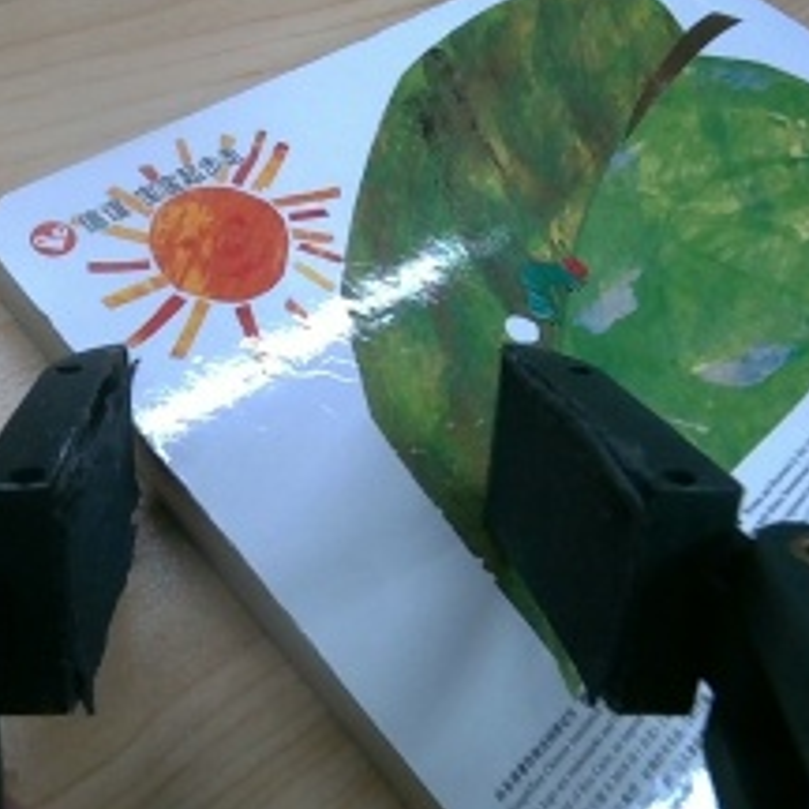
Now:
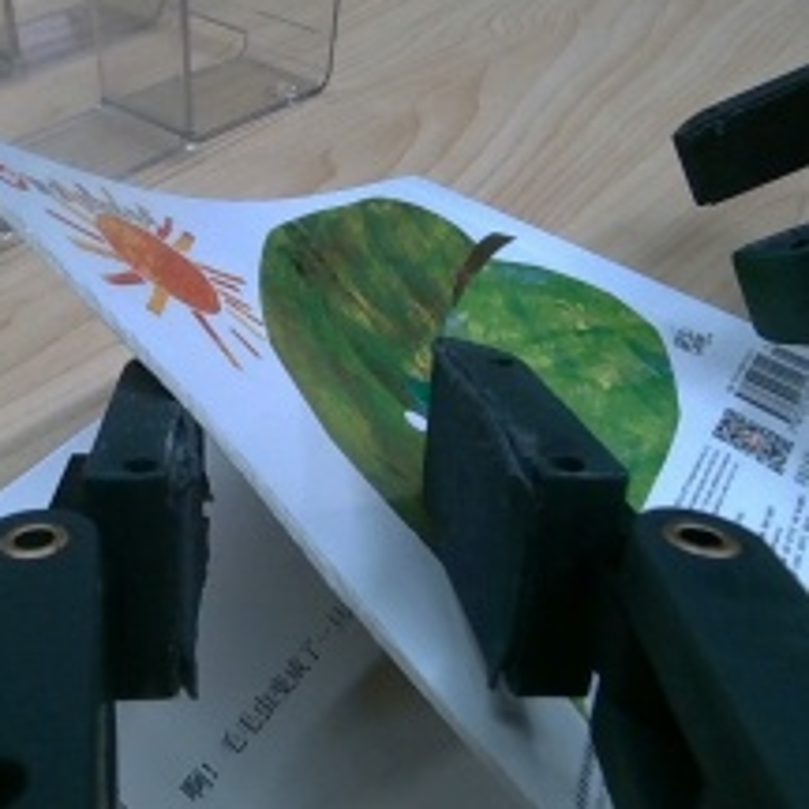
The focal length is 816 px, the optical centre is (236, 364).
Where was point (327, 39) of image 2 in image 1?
out of view
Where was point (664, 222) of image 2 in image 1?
out of view
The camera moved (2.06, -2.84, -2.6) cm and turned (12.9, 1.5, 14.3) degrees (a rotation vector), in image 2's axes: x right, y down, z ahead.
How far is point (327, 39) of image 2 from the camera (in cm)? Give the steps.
In image 1: out of view, so can't triangulate
Estimated depth ≈ 31.8 cm
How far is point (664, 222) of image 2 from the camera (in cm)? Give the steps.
In image 1: out of view, so can't triangulate
Estimated depth ≈ 26.5 cm
